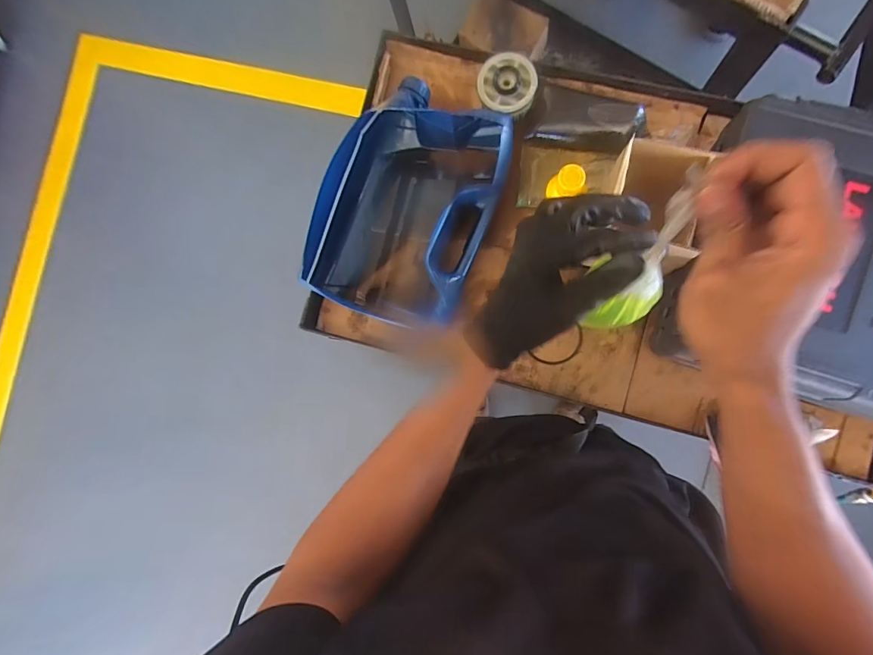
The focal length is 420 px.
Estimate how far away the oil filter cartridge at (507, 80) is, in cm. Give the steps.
Edges: (511, 51), (511, 115)
True size ≈ 9.3 cm
Size in the image = 115 - 51 = 64 px
Distance from the camera = focal length * true size / size in the image = 420 * 9.3 / 64 = 61.0 cm
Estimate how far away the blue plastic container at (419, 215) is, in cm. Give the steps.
Edges: (424, 81), (339, 305)
True size ≈ 35.2 cm
Size in the image = sqrt((424 - 339)^2 + (305 - 81)^2) = 240 px
Distance from the camera = focal length * true size / size in the image = 420 * 35.2 / 240 = 61.6 cm
